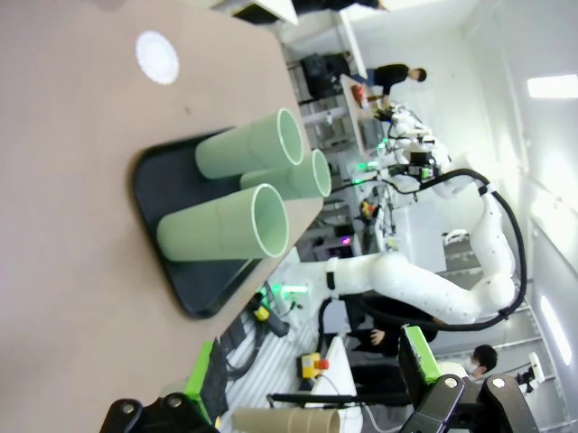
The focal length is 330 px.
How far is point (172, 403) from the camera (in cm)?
8.5
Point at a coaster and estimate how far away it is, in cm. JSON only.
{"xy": [156, 58], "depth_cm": 45.2}
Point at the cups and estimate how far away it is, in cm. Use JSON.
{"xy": [225, 230], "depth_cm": 36.0}
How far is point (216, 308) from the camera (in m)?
0.48
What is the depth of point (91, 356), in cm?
29.1
